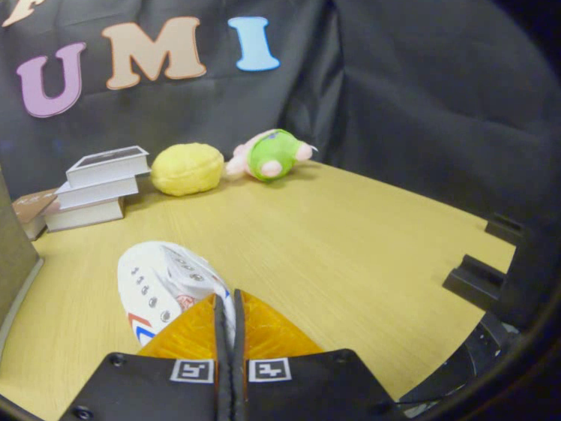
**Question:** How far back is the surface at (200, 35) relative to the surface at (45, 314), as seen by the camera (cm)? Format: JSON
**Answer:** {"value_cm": 45.7}

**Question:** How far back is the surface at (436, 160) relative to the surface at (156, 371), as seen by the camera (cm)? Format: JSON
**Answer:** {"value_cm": 65.1}

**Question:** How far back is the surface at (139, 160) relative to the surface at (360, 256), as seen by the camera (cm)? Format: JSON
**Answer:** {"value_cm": 11.5}

